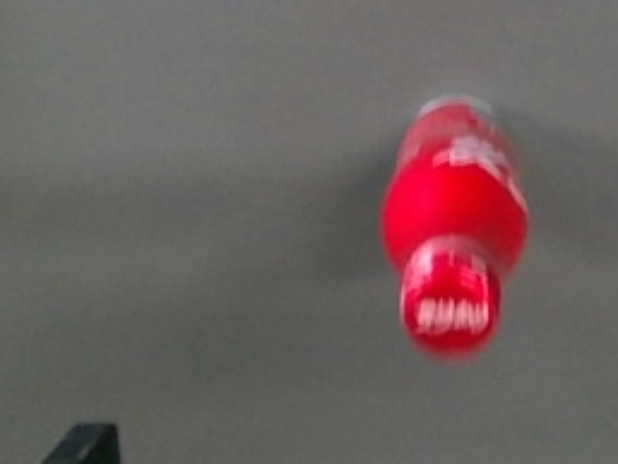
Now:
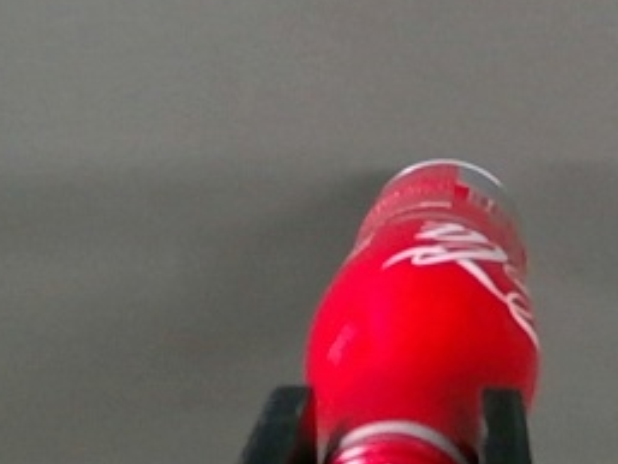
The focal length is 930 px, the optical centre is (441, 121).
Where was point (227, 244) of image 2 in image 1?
[254, 223]
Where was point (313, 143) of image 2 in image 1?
[331, 134]
